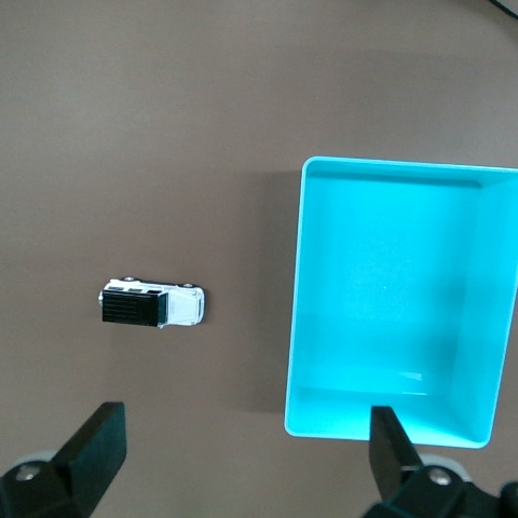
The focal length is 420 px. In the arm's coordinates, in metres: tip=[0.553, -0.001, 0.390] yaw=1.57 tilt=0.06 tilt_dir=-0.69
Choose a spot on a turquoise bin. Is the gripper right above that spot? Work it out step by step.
Turquoise bin: pixel (409, 258)
Spot straight below the gripper: (280, 256)
Gap right in the picture ≈ 0.169 m
Gap up in the picture ≈ -0.004 m
Picture right, in the arm's axes = (cos(yaw), sin(yaw)) = (cos(1.57), sin(1.57)) = (0.001, 1.000)
Picture up, in the arm's axes = (-sin(yaw), cos(yaw)) = (-1.000, 0.001)
Move = gap right · picture right + gap up · picture up = 0.169 · (0.001, 1.000) + (-0.004) · (-1.000, 0.001) = (0.004, 0.169) m
Goal = tip + move = (0.553, -0.001) + (0.004, 0.169) = (0.557, 0.168) m
Length of the move = √(0.004² + 0.169²) = 0.169 m
Lined up (within 0.02 m)? 0.169 ≥ 0.02, so no
